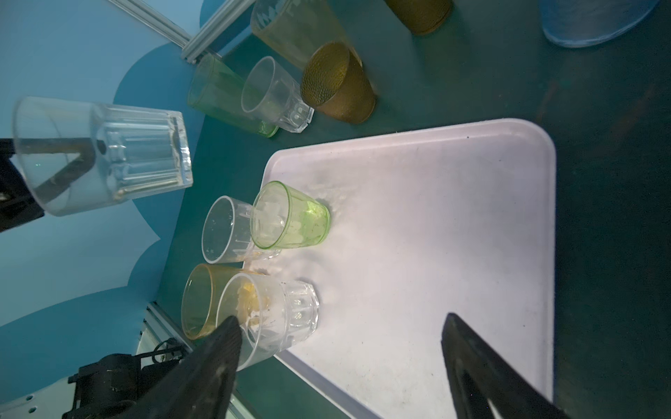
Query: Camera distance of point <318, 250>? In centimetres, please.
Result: 31.2
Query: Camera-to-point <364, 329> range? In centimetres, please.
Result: 24.8
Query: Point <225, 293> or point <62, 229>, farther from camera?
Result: point <62, 229>
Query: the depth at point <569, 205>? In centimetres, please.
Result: 17.3
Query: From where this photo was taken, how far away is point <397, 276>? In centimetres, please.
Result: 23.9
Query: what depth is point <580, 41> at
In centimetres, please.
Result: 18.5
